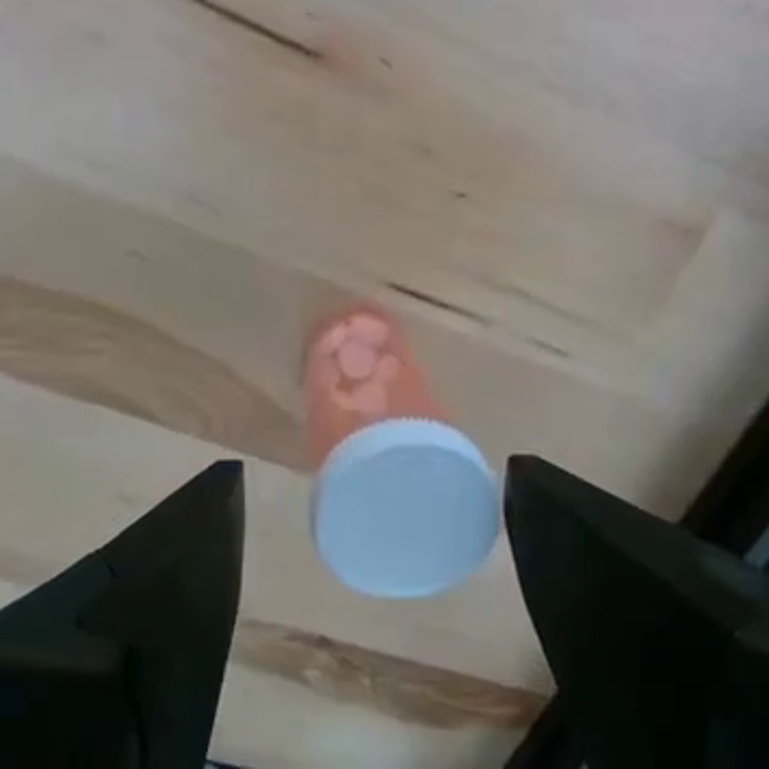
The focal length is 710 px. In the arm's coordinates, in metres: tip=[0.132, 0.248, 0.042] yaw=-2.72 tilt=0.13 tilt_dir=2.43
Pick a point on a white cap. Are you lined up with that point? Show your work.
White cap: at (406, 497)
Going straight down, the gripper lands at: (393, 494)
Gap right in the image ≈ 0.000 m
Gap up in the image ≈ 0.009 m
Image right, in the arm's axes = (cos(yaw), sin(yaw)) = (cos(-2.72), sin(-2.72)) = (-0.912, -0.409)
Image up, in the arm's axes = (-sin(yaw), cos(yaw)) = (0.409, -0.912)
Move = gap right × image right + gap up × image up = 0.000 × (-0.912, -0.409) + 0.009 × (0.409, -0.912) = (0.004, -0.008) m
Goal = tip + move = (0.132, 0.248) + (0.004, -0.008) = (0.136, 0.240) m
Distance to move = √(0.004² + (-0.008)²) = 0.009 m
Lined up (within 0.02 m)? 0.009 < 0.02, so yes
